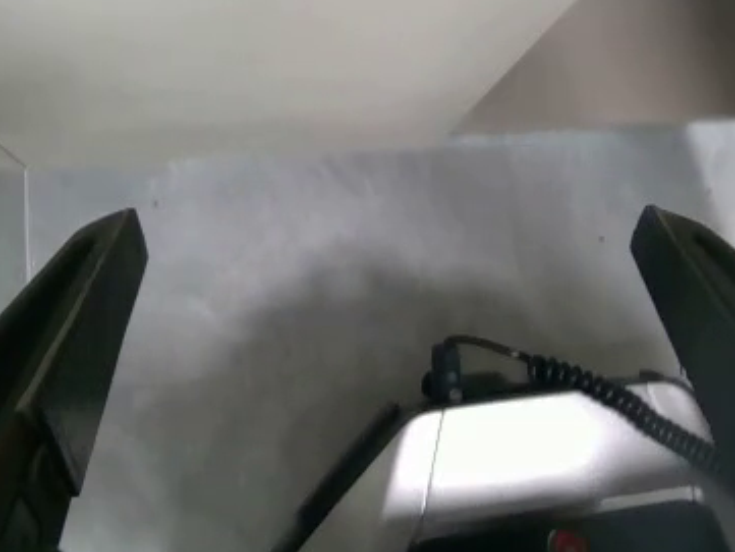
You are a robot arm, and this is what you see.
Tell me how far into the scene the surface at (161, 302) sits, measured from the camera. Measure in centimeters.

About 70 cm.

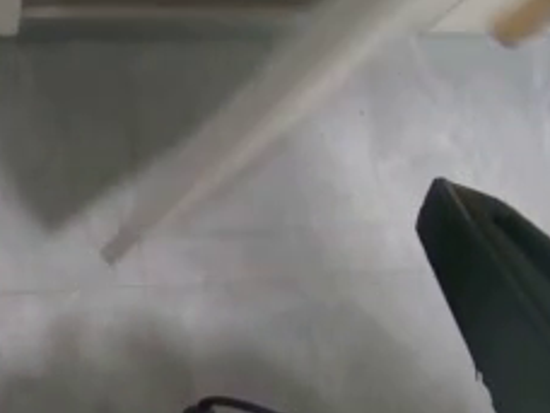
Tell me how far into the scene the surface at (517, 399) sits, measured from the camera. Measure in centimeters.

About 13 cm.

